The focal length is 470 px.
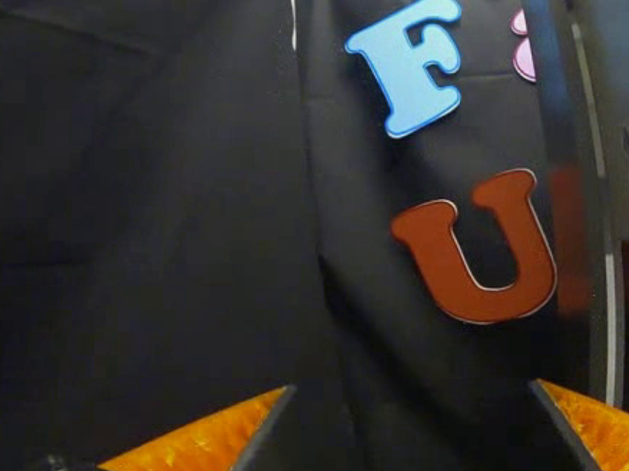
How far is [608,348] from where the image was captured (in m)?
0.29

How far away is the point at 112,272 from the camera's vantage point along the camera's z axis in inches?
26.01

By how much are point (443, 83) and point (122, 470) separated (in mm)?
953

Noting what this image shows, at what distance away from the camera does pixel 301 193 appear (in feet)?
3.20

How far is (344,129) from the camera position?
38.12 inches

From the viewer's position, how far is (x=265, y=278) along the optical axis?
873 mm

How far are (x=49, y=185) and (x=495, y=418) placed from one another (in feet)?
3.18

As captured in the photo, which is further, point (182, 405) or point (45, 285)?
point (182, 405)

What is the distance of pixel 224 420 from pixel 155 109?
2.293 feet

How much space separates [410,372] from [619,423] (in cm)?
88.2

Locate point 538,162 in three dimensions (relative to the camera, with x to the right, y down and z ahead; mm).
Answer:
(441, -161, 819)

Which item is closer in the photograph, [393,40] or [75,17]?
[75,17]

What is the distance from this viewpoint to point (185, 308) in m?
0.74

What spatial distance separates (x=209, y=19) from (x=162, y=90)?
0.21m

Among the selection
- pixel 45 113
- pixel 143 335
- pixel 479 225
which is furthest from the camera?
pixel 479 225

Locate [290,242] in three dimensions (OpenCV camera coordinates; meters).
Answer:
(-0.051, 0.017, 0.938)

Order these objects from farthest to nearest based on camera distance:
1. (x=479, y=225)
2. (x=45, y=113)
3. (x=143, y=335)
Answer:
(x=479, y=225)
(x=143, y=335)
(x=45, y=113)

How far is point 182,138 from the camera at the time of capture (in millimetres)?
766

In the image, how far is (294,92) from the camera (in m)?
1.01

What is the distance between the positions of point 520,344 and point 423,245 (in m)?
0.31

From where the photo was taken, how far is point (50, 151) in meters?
0.58

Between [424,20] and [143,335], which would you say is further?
[424,20]

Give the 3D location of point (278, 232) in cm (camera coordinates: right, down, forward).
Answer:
(-7.2, -0.5, 91.5)
